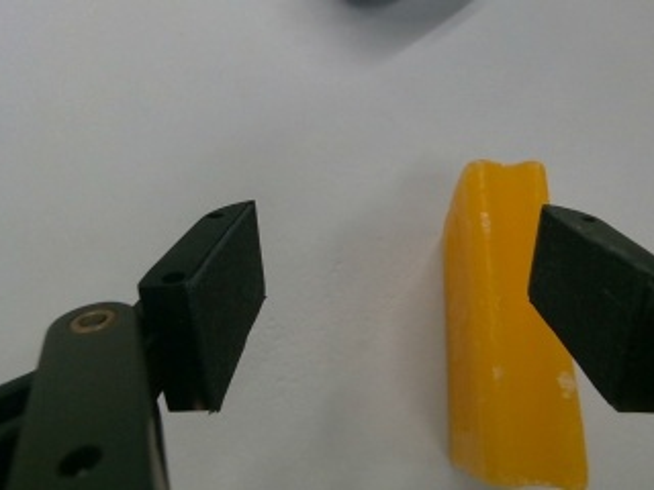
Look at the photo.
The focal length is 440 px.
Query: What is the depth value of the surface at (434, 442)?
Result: About 7.2 inches.
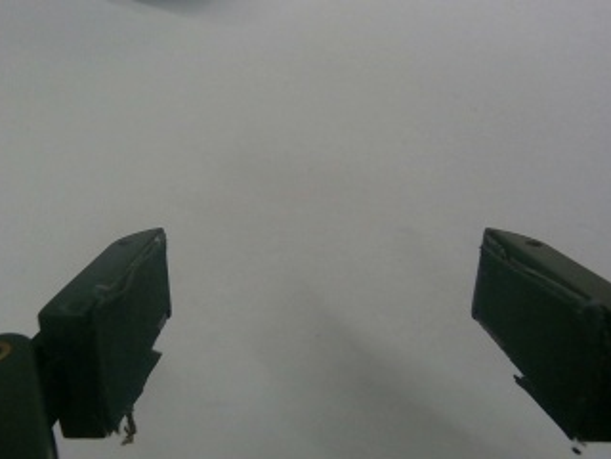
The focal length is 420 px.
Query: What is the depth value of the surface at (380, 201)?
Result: About 6.6 inches.
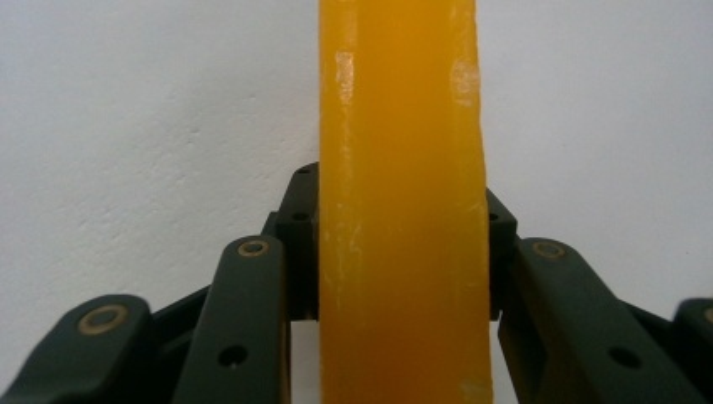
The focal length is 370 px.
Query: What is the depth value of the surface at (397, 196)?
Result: About 2.9 inches.
